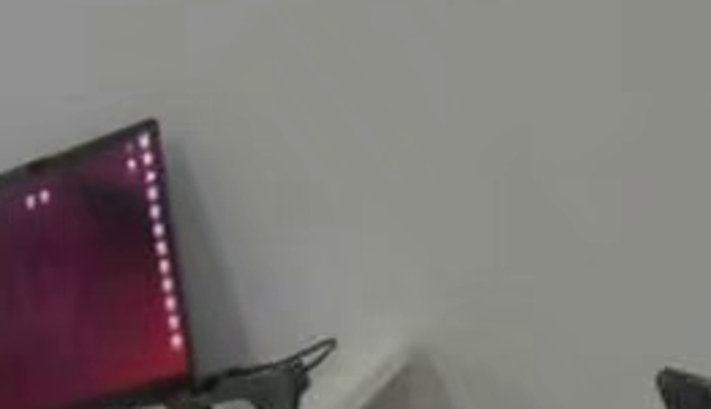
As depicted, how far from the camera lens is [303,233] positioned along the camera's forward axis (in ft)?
2.702

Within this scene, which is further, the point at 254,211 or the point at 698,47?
the point at 254,211

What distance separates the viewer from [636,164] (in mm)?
685

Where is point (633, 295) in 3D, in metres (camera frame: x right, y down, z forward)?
(0.225, 0.073, 0.706)

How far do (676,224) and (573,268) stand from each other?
9.2 centimetres

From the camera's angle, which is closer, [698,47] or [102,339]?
[698,47]

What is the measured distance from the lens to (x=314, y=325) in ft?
2.746

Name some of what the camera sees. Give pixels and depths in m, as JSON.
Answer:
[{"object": "laptop", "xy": [23, 312], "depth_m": 0.919}]

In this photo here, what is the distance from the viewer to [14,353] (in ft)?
3.030

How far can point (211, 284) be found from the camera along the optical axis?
87.8 cm

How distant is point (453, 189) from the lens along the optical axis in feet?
2.475

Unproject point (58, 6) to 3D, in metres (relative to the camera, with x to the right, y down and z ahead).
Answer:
(-0.284, -0.192, 0.891)

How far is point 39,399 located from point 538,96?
55.9 cm

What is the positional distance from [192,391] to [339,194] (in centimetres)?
21.9

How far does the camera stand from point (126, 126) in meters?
0.886

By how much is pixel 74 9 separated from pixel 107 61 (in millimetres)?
60

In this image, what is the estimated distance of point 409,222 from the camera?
777mm
